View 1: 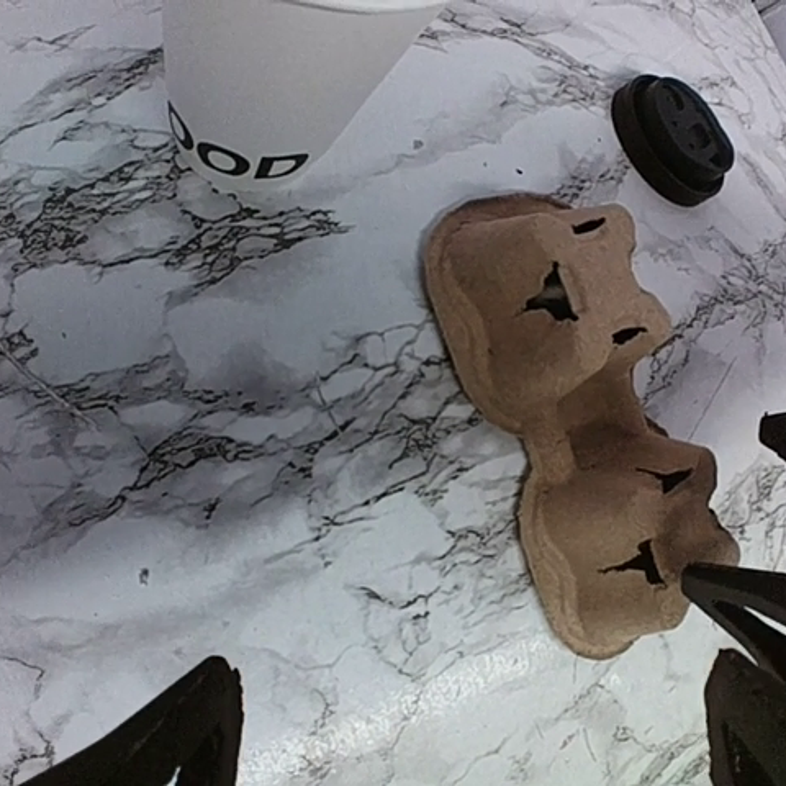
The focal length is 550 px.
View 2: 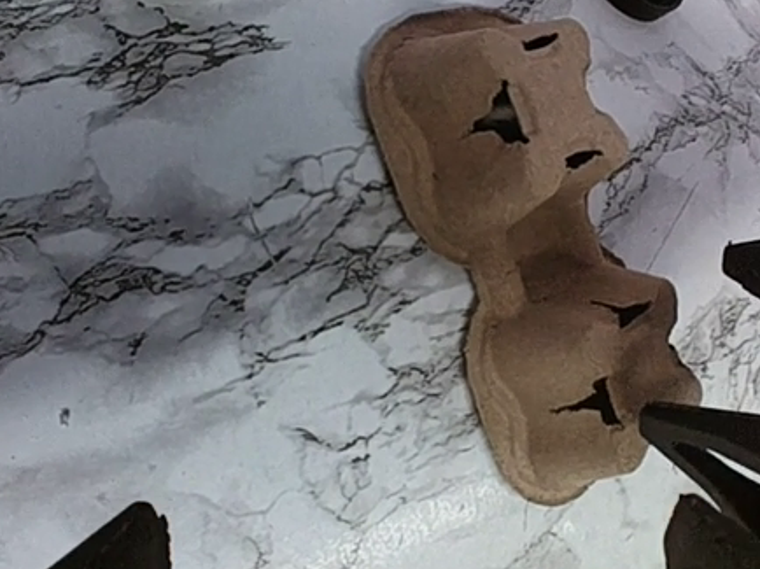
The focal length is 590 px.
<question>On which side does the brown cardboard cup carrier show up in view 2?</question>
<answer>Right</answer>
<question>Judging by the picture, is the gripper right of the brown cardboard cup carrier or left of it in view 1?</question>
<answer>Left</answer>
